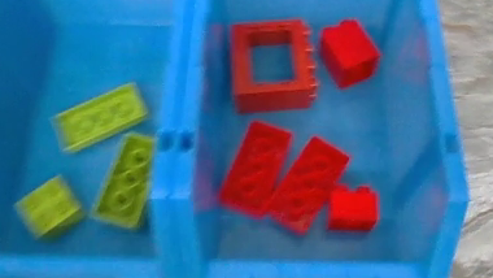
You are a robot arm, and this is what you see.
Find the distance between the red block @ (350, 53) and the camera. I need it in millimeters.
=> About 385 mm.
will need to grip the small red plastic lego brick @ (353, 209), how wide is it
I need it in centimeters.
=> Approximately 3.2 cm.
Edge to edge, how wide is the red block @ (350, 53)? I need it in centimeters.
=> About 4.1 cm, judging by the image.
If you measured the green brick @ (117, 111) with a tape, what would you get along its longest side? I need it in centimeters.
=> It comes to about 6.6 cm.
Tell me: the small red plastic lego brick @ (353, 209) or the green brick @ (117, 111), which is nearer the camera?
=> It's the small red plastic lego brick.
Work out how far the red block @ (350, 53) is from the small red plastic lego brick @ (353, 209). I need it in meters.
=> roughly 0.121 m
